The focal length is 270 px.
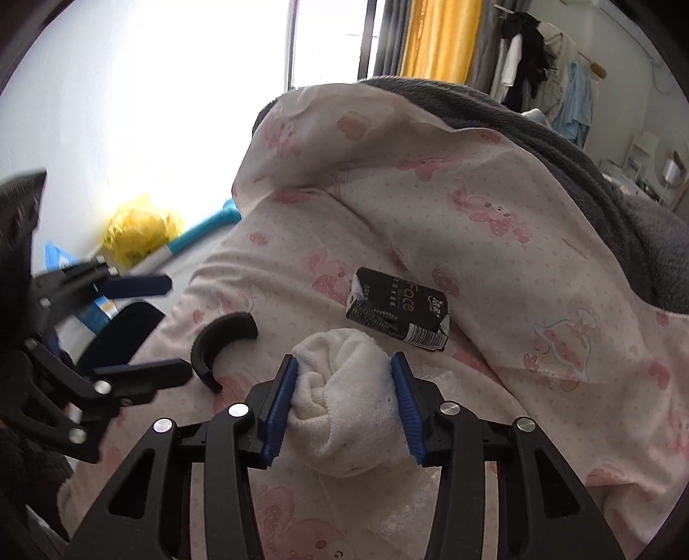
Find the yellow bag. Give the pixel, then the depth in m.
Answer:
[139,232], 0.718 m

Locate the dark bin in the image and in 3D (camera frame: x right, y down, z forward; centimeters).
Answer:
(123, 329), at (-39.5, 6.9, 35.0)

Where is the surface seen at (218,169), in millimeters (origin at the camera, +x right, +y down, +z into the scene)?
(-754, -732, 1348)

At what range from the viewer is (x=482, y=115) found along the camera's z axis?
0.200 metres

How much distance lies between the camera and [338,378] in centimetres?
10.0

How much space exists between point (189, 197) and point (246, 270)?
1.245 meters

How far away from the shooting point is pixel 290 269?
0.691 feet

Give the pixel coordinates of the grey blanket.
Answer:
[582,151]

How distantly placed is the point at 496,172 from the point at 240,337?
0.786 ft

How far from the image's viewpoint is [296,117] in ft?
0.769

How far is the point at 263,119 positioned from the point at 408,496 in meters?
0.401

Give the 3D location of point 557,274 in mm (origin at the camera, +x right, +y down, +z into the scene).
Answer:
(145, -11, 137)

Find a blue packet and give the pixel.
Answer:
[94,316]

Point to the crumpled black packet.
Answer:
[398, 308]

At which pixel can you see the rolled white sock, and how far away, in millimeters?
(345, 396), 93 millimeters

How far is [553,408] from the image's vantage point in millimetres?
129

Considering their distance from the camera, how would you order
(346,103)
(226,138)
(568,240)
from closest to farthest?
(568,240) < (346,103) < (226,138)

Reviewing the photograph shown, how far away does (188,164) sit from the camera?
3.574ft

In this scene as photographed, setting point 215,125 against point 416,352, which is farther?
point 215,125

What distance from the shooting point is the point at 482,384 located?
157mm

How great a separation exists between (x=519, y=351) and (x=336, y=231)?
0.199m

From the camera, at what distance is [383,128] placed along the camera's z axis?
0.210 metres

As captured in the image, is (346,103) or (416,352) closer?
(416,352)
